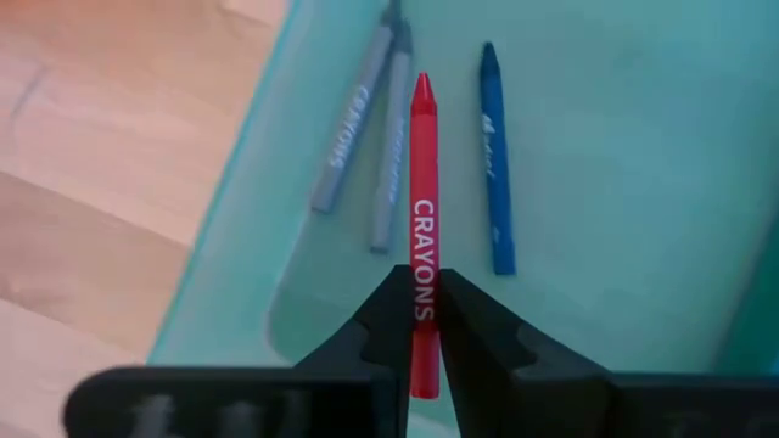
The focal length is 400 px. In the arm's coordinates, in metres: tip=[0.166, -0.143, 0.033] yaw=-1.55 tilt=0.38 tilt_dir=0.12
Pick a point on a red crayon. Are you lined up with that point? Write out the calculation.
Red crayon: at (421, 183)
Where the gripper would land: (421, 265)
Gap right in the picture ≈ -0.001 m
Gap up in the picture ≈ 0.027 m
Picture right, in the arm's axes = (cos(yaw), sin(yaw)) = (cos(-1.55), sin(-1.55)) = (0.021, -1.000)
Picture up, in the arm's axes = (-sin(yaw), cos(yaw)) = (1.000, 0.021)
Move = gap right · picture right + gap up · picture up = -0.001 · (0.021, -1.000) + 0.027 · (1.000, 0.021) = (0.027, 0.002) m
New position = tip + move = (0.166, -0.143) + (0.027, 0.002) = (0.193, -0.141) m
Distance to move = √(0.027² + 0.002²) = 0.027 m
Lined up (within 0.02 m)? 0.027 ≥ 0.02, so no
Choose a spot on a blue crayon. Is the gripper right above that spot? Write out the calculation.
Blue crayon: at (494, 158)
Where the gripper would land: (421, 265)
Gap right in the picture ≈ 0.028 m
Gap up in the picture ≈ 0.041 m
Picture right, in the arm's axes = (cos(yaw), sin(yaw)) = (cos(-1.55), sin(-1.55)) = (0.021, -1.000)
Picture up, in the arm's axes = (-sin(yaw), cos(yaw)) = (1.000, 0.021)
Move = gap right · picture right + gap up · picture up = 0.028 · (0.021, -1.000) + 0.041 · (1.000, 0.021) = (0.042, -0.027) m
New position = tip + move = (0.166, -0.143) + (0.042, -0.027) = (0.208, -0.170) m
Distance to move = √(0.042² + (-0.027)²) = 0.050 m
Lined up (within 0.02 m)? 0.050 ≥ 0.02, so no
